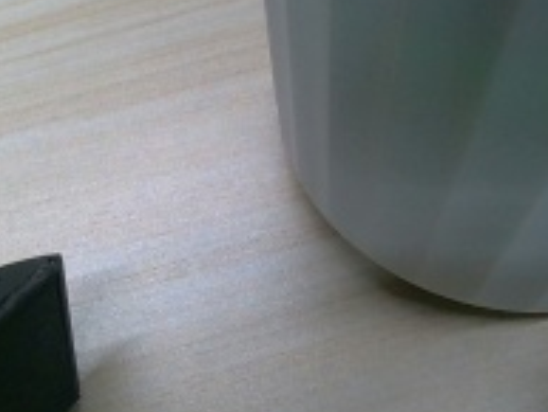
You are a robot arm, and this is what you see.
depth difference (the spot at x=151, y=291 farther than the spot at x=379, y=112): 38 mm.
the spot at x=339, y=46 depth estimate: 63 mm.
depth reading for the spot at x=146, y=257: 106 mm.
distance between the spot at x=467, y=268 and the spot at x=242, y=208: 43 mm.
